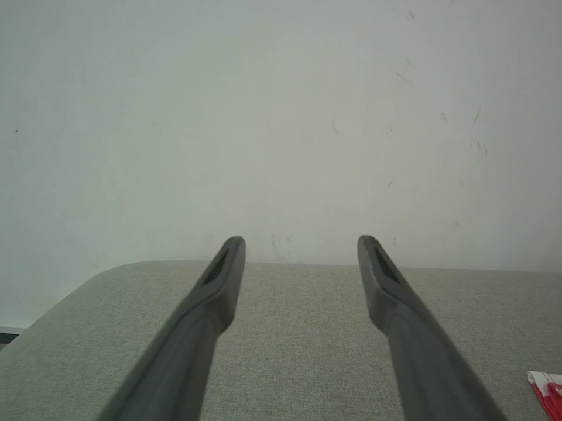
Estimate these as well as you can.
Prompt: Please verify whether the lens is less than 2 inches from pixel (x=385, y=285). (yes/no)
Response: No.

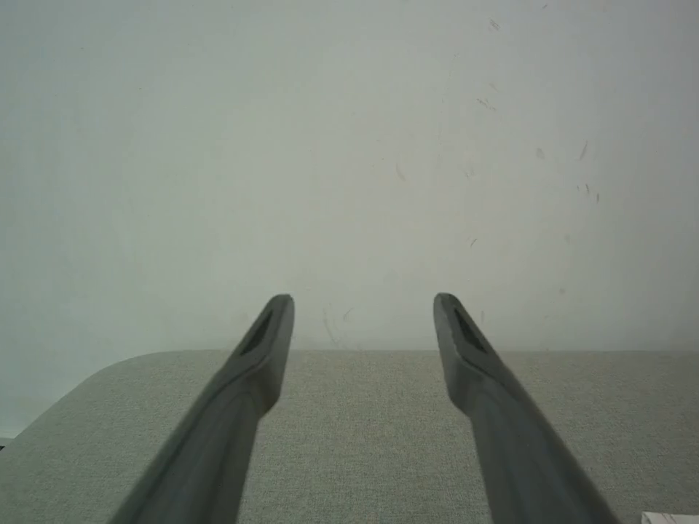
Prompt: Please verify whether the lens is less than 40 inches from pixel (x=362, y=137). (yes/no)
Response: Yes.

